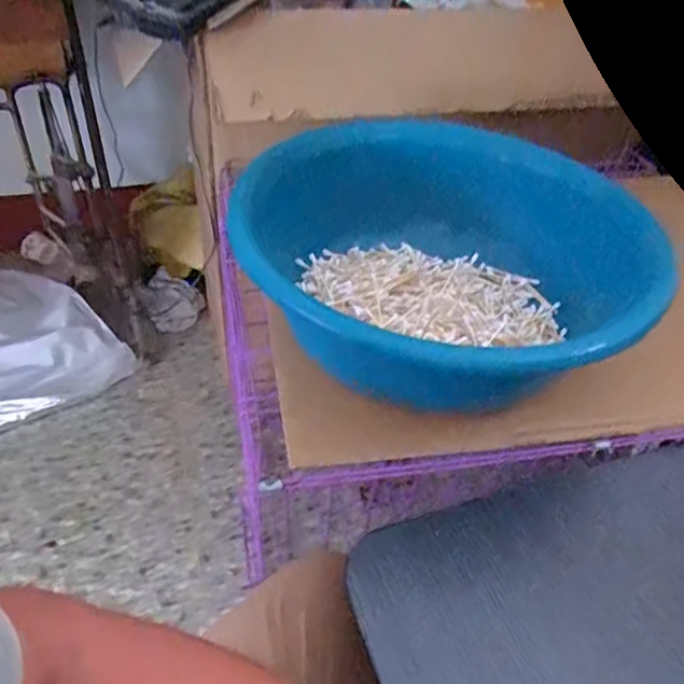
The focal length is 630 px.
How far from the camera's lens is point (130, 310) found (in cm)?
130.5

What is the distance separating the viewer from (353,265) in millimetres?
681

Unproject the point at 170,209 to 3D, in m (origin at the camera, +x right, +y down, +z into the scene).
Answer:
(-0.378, -0.293, 1.399)

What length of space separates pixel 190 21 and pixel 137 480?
0.75 metres

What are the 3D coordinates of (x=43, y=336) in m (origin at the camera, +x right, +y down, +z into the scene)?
(-0.577, -0.011, 1.227)

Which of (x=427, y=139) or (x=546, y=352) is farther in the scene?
(x=427, y=139)

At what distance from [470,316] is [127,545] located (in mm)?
705

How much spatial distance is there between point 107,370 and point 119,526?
340mm

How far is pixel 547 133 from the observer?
3.065ft

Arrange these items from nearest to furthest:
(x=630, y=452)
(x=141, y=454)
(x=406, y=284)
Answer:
(x=630, y=452)
(x=406, y=284)
(x=141, y=454)

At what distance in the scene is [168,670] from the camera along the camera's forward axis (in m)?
0.31

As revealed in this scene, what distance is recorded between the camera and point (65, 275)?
1.50 metres

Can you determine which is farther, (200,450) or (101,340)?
(101,340)

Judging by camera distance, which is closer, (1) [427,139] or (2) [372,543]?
(2) [372,543]

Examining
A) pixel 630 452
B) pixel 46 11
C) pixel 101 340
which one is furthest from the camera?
pixel 101 340

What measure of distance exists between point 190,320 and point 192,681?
3.506 feet

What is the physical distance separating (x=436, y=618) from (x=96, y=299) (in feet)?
3.34

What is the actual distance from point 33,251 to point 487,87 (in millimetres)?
1035

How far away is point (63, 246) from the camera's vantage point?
4.639 feet

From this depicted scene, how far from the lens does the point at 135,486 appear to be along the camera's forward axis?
1.09m

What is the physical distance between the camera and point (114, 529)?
1029 mm

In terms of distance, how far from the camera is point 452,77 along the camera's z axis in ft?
2.97

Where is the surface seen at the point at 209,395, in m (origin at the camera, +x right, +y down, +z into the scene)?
(-0.260, 0.106, 1.242)
